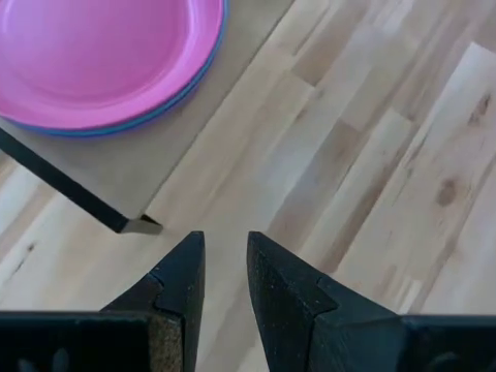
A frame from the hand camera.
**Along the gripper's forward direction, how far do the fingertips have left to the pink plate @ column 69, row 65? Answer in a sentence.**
Measured along the approach axis, the fingertips are short of the pink plate @ column 69, row 65 by 14.9 cm.

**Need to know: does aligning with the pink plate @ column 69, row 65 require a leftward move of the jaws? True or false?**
true

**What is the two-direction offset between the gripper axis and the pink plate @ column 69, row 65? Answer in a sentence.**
It's 10.1 cm left and 5.7 cm up in the gripper's frame.

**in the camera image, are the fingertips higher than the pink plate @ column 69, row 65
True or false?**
False.

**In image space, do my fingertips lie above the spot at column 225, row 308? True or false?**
True.

